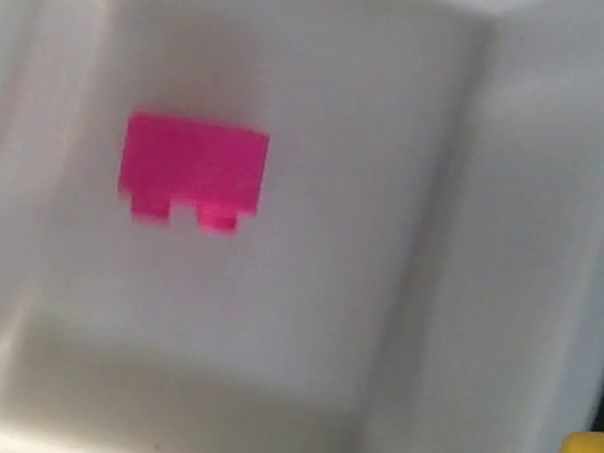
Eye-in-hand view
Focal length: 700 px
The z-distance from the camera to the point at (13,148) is 12.0 centimeters.
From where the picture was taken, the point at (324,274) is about 19.4 centimeters away.
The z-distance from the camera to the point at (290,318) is 19.4 centimeters.
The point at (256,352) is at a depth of 19.3 centimeters.
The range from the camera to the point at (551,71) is 15.7 centimeters.
